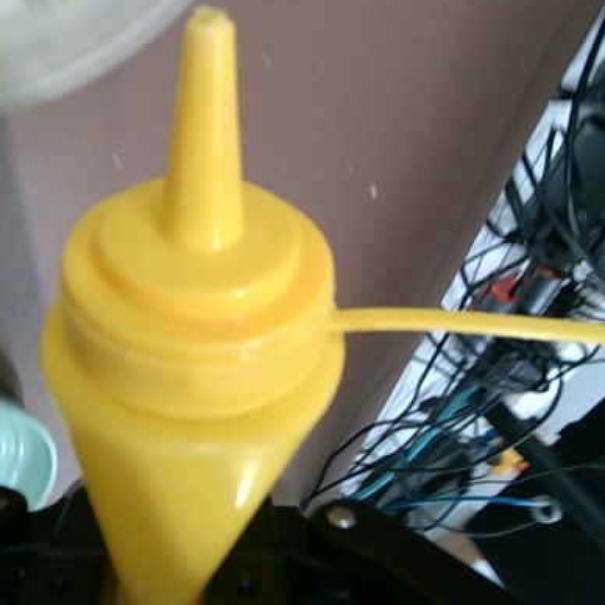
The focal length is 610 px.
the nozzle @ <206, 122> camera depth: 8cm
